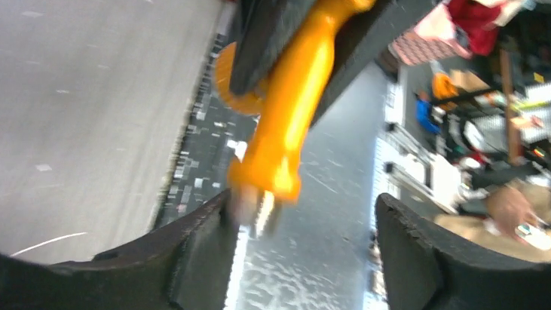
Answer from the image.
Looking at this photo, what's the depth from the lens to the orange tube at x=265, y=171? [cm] ~11.1 centimeters
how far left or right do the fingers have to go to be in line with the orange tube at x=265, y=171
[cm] Left by 1.3 centimeters
